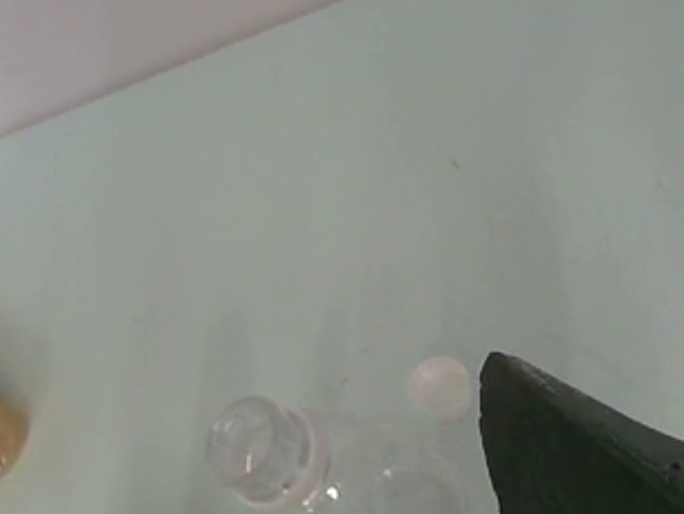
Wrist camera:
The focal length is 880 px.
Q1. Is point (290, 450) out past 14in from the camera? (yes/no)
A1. no

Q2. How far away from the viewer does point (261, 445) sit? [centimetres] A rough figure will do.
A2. 24

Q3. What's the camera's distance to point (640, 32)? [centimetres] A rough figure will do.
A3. 51

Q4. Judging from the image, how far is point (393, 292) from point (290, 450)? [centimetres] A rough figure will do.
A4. 27

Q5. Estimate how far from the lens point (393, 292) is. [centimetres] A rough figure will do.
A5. 50

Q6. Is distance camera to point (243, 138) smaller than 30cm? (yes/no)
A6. no

